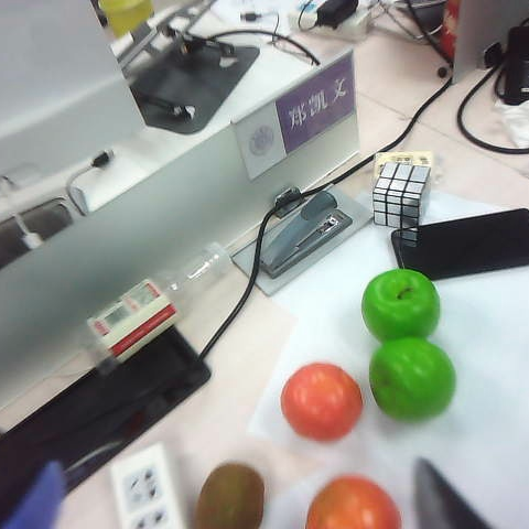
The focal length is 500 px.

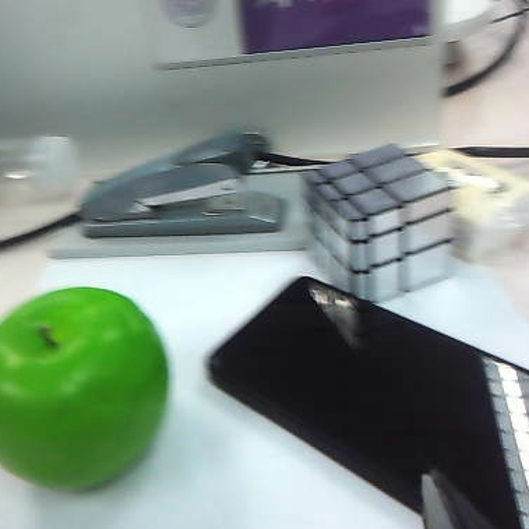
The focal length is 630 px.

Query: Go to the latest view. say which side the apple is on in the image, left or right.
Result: Left.
